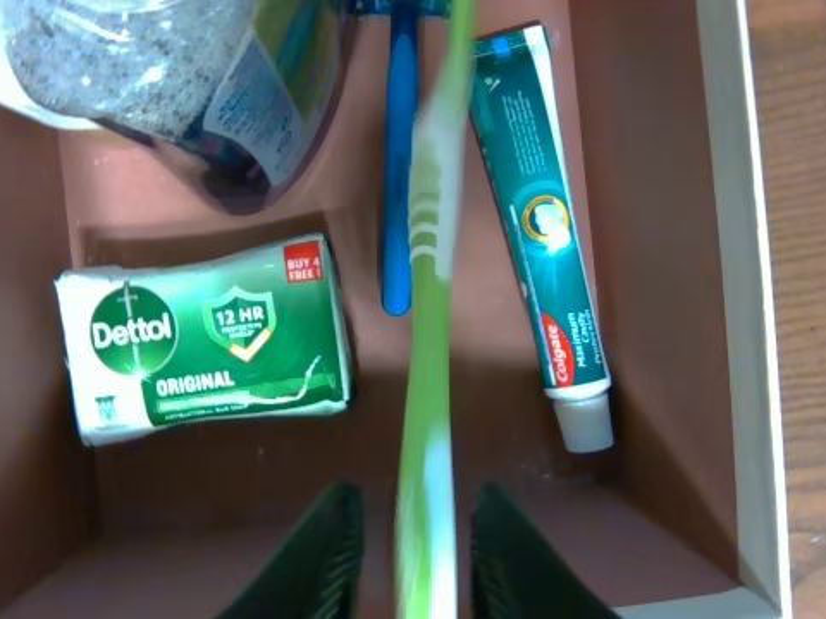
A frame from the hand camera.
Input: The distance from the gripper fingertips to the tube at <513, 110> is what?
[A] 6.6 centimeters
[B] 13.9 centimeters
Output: [B]
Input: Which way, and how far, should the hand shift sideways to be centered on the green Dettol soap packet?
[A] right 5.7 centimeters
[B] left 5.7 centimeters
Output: [B]
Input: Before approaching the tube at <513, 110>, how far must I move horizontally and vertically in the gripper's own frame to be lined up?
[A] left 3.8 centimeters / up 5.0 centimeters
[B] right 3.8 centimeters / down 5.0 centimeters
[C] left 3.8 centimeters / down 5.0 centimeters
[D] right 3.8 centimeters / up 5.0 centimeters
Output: [D]
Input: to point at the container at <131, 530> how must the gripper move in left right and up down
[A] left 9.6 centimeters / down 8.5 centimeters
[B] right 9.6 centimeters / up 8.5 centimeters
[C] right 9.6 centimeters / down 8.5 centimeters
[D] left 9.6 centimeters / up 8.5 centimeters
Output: [A]
